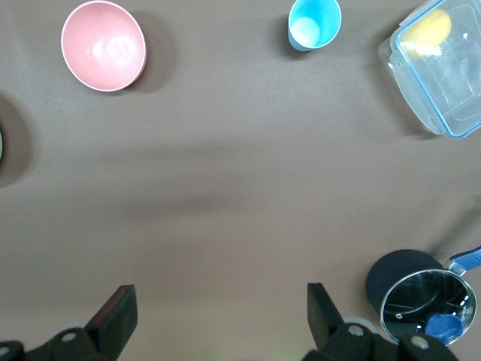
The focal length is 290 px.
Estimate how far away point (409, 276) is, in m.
0.516
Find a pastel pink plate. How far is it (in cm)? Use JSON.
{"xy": [104, 49], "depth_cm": 50.6}
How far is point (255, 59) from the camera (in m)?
0.513
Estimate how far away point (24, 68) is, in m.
0.526
